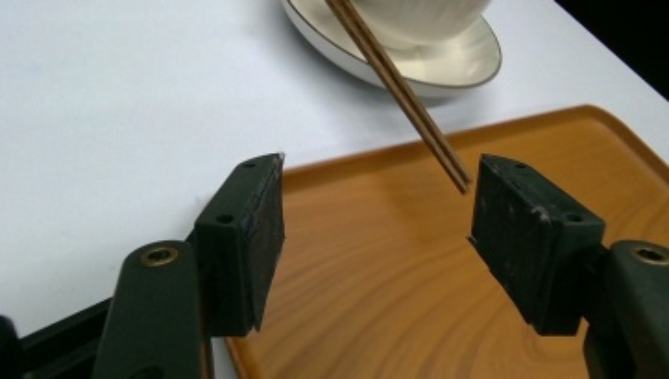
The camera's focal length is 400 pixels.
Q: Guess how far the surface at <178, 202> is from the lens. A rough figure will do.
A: 18 centimeters
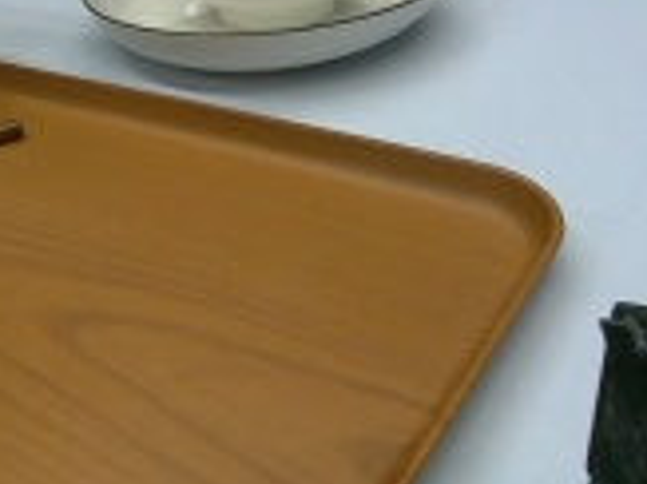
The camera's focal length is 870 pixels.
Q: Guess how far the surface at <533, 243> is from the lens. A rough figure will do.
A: 28 centimeters
